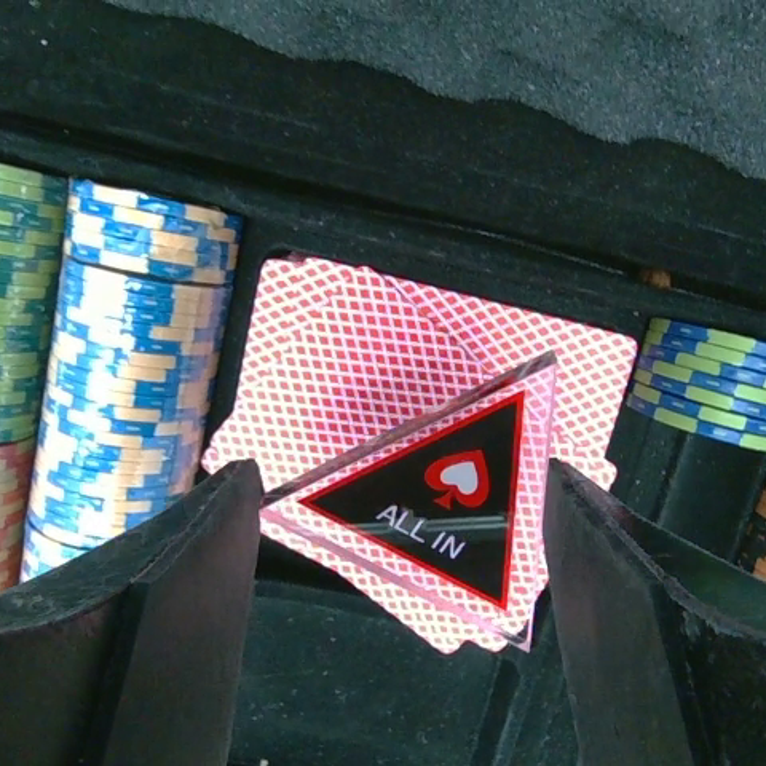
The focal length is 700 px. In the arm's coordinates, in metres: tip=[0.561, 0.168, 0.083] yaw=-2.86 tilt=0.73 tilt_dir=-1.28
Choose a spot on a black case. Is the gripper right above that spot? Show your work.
Black case: at (463, 195)
Spot straight below the gripper: (399, 513)
Gap right in the picture: about 0.015 m
Gap up in the picture: about 0.071 m
Picture right, in the arm's axes = (cos(yaw), sin(yaw)) = (cos(-2.86), sin(-2.86)) = (-0.961, -0.278)
Picture up, in the arm's axes = (-sin(yaw), cos(yaw)) = (0.278, -0.961)
Move = gap right * picture right + gap up * picture up = 0.015 * (-0.961, -0.278) + 0.071 * (0.278, -0.961) = (0.005, -0.072) m
New position = tip + move = (0.561, 0.168) + (0.005, -0.072) = (0.566, 0.096) m
Length of the move = sqrt(0.005^2 + (-0.072)^2) = 0.072 m
Lined up (within 0.02 m)? 0.072 >= 0.02, so no
